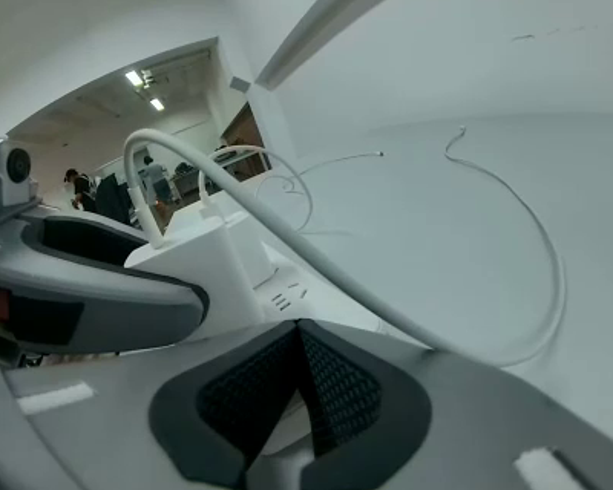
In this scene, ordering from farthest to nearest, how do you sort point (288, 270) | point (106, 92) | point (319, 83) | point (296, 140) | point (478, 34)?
point (106, 92)
point (296, 140)
point (319, 83)
point (478, 34)
point (288, 270)

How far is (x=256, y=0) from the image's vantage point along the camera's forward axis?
126.5cm

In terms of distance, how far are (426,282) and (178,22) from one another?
3.325 metres

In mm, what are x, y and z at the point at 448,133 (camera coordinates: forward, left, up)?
(527, -392, 293)

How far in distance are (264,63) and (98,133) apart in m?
5.020

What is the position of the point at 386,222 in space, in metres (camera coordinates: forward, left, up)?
(0.261, -0.094, 0.025)

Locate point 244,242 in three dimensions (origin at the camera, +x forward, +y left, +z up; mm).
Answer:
(164, 45, 1)

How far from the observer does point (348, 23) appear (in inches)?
36.85

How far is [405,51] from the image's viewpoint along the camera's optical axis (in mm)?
784

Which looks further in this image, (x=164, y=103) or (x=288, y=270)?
(x=164, y=103)

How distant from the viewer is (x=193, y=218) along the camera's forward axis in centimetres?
62.1

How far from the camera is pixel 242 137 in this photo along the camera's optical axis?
4476mm

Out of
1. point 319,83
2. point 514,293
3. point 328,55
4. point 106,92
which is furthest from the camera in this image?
point 106,92

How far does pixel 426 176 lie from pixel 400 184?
0.045 metres

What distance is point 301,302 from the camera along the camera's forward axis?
15.2 centimetres

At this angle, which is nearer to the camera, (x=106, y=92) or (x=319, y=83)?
(x=319, y=83)

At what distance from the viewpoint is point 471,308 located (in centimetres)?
13.0

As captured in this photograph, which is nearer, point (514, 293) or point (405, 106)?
point (514, 293)

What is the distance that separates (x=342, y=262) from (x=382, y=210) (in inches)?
4.26

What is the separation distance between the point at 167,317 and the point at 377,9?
1.382 metres

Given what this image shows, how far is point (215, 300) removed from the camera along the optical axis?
0.372 feet

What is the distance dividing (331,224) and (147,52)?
303.6cm

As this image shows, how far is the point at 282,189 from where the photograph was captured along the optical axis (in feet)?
1.857
